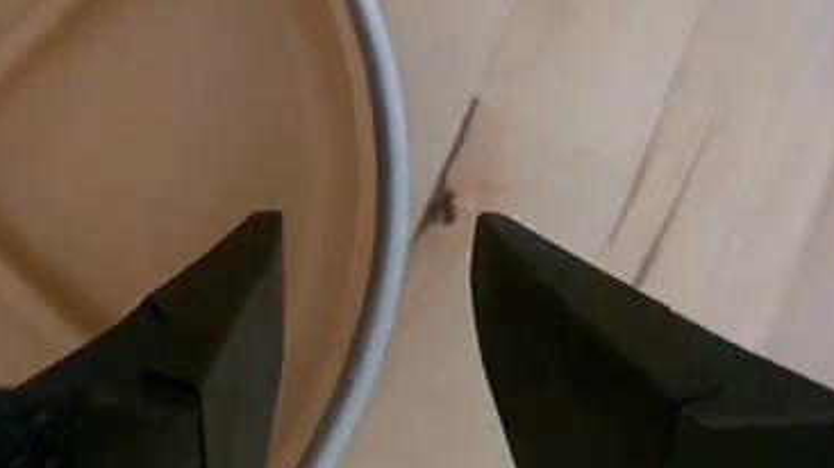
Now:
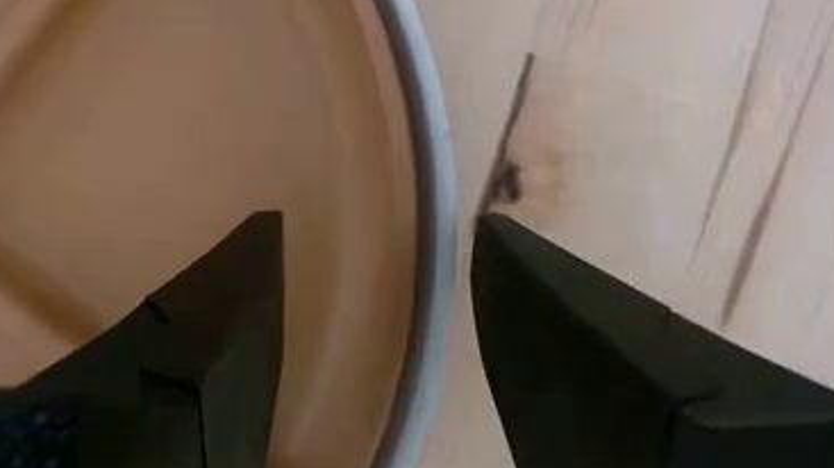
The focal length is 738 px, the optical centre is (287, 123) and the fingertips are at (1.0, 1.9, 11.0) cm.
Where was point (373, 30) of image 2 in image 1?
[355, 64]
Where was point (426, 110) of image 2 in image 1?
[390, 137]
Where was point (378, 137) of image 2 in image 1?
[349, 158]
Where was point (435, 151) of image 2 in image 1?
[395, 173]
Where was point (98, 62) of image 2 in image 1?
[103, 61]
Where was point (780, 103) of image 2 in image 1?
[674, 165]
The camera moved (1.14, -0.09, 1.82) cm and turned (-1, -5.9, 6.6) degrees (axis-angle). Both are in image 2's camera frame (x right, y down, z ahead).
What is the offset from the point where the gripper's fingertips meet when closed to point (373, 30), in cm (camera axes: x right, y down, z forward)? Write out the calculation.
Same point in image 1: (355, 64)
Lens distortion: small
Without the rotation = (355, 64) rotated by (1, 5.9, -6.6) degrees = (425, 38)
Disparity in x = 425 − 373 = 52 px
Pixels from centre = 425 − 287 = 138 px
Depth = (focal length × move right − pixels from centre × move ahead) / disparity = (738 × 1.14 − 138 × 1.82) / 52 = (841.32 − 251.16) / 52 = 590.16 / 52 = 11.3 cm
Right of the camera = (x − centre x) × depth / focal length = (373 − 287) × 11.3 / 738 = 1.3 cm
Down from the camera = (y − centre y) × depth / focal length = (30 − 123) × 11.3 / 738 = -1.4 cm
Offset = (right, down, depth) − fingertips = (1.3, -1.4, 11.3) − (1.0, 1.9, 11.0) = (0.3, -3.3, 0.3) cm
Would closing now pinch that exact spot? no
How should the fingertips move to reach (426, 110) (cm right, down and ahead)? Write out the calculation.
Same point in image 1: (390, 137)
Lens distortion: small
Without the rotation = (390, 137) rotated by (1, 5.9, -6.6) degrees = (469, 108)
Disparity in x = 469 − 426 = 43 px
Pixels from centre = 469 − 287 = 182 px
Depth = (focal length × move right − pixels from centre × move ahead) / disparity = (738 × 1.14 − 182 × 1.82) / 43 = (841.32 − 331.24) / 43 = 510.08 / 43 = 11.9 cm
Right of the camera = (x − centre x) × depth / focal length = (426 − 287) × 11.9 / 738 = 2.2 cm
Down from the camera = (y − centre y) × depth / focal length = (110 − 123) × 11.9 / 738 = -0.2 cm
Offset = (right, down, depth) − fingertips = (2.2, -0.2, 11.9) − (1.0, 1.9, 11.0) = (1.2, -2.1, 0.9) cm
Would closing now pinch that exact spot? no
